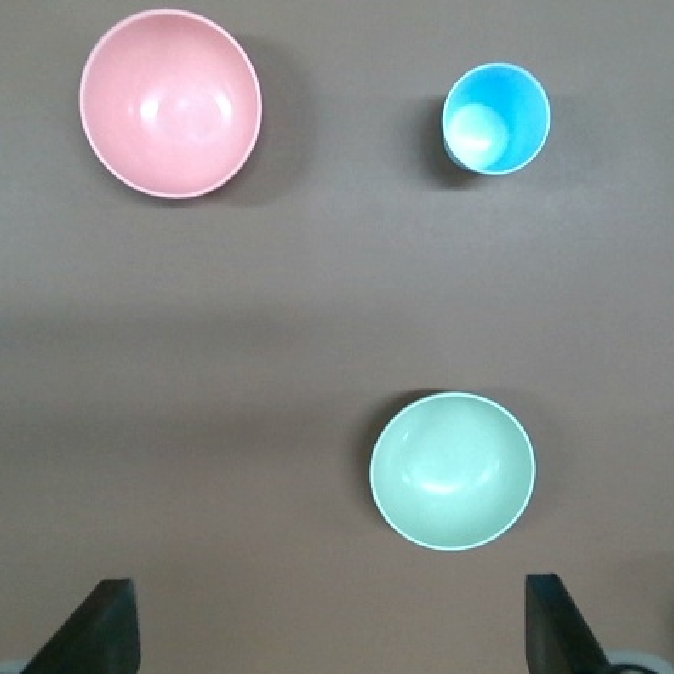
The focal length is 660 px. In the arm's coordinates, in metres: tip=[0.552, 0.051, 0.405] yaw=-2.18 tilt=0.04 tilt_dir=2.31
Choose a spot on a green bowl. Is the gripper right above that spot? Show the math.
Green bowl: at (453, 456)
Spot straight below the gripper: (363, 342)
Error right in the image ~ 0.077 m
Error up in the image ~ -0.100 m
Image right, in the arm's axes = (cos(yaw), sin(yaw)) = (cos(-2.18), sin(-2.18)) = (-0.572, -0.820)
Image up, in the arm's axes = (-sin(yaw), cos(yaw)) = (0.820, -0.572)
Move = error right * image right + error up * image up = 0.077 * (-0.572, -0.820) + (-0.100) * (0.820, -0.572) = (-0.126, -0.006) m
New position = tip + move = (0.552, 0.051) + (-0.126, -0.006) = (0.426, 0.045) m
Length of the move = sqrt((-0.126)**2 + (-0.006)**2) = 0.126 m
Lined up (within 0.02 m)? 0.126 >= 0.02, so no
